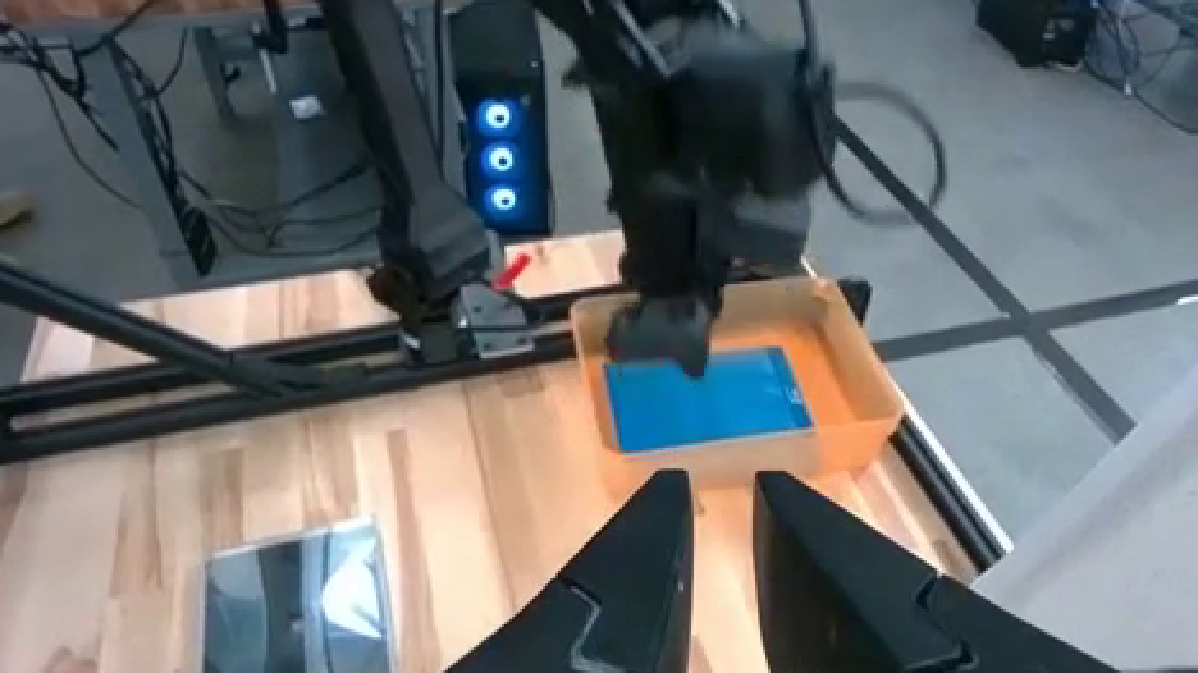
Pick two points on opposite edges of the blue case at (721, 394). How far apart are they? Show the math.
Physical size ≈ 17.3 cm
Edge pixels: (612, 410), (797, 384)
Apparent size = √((797 - 612)² + (410 - 384)²) = 187 px
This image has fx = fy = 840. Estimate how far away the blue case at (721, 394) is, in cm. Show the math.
Distance = focal length · physical size / apparent size = 840 · 17.3 / 187 = 77.7 cm
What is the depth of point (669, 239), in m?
0.473
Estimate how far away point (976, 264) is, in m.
2.353
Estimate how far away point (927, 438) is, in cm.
72.3
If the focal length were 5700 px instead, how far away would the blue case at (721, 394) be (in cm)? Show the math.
Distance = focal length · physical size / apparent size = 5700 · 17.3 / 187 = 527.3 cm
